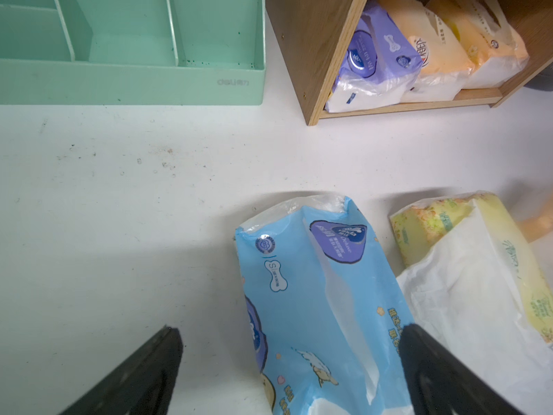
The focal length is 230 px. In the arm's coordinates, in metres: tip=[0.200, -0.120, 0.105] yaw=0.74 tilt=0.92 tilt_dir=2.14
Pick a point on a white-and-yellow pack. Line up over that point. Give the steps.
White-and-yellow pack: pixel (447, 70)
Where the gripper would land: (274, 330)
Error right in the picture ≈ 0.186 m
Error up in the picture ≈ 0.246 m
Picture right, in the arm's axes = (cos(yaw), sin(yaw)) = (cos(0.74), sin(0.74)) = (0.738, 0.674)
Picture up, in the arm's axes = (-sin(yaw), cos(yaw)) = (-0.674, 0.738)
Move = error right × picture right + error up × picture up = 0.186 × (0.738, 0.674) + 0.246 × (-0.674, 0.738) = (-0.029, 0.307) m
Target = tip + move = (0.200, -0.120) + (-0.029, 0.307) = (0.171, 0.187) m
Length of the move = √((-0.029)² + 0.307²) = 0.308 m
Lined up to begin with (within 0.02 m)? 0.308 ≥ 0.02, so no
